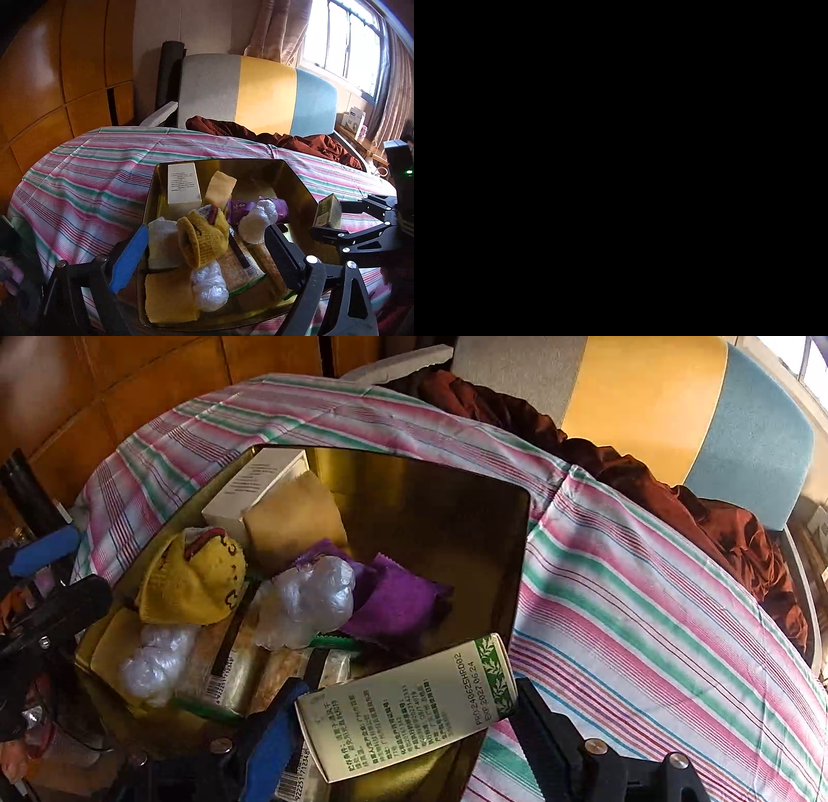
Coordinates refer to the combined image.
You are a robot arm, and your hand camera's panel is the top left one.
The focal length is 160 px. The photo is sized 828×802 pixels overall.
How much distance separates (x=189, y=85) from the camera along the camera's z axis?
88.1 cm

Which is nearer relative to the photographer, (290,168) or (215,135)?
(290,168)

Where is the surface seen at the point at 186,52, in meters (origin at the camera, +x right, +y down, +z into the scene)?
(-0.139, -0.972, 0.906)

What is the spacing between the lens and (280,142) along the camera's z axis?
49.6 centimetres

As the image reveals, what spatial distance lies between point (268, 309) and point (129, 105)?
1.428 metres

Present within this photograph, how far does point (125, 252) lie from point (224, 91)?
1.002 meters

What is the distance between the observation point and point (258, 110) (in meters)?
0.888

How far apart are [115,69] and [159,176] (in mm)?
1089

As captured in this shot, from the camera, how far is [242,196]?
0.307m

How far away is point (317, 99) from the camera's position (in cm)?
77.4

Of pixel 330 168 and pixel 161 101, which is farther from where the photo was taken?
pixel 161 101

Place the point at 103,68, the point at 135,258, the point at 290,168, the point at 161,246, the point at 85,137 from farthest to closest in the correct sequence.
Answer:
1. the point at 103,68
2. the point at 85,137
3. the point at 290,168
4. the point at 161,246
5. the point at 135,258

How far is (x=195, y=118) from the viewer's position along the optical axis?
564mm

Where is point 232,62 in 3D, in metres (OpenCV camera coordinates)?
(0.166, -0.737, 0.779)

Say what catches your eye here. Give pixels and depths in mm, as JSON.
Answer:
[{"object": "striped bedsheet", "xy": [85, 176], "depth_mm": 335}]

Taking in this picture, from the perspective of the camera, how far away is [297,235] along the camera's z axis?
23.8cm

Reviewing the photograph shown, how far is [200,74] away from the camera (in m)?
0.840

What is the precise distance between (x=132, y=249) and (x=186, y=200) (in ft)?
0.489
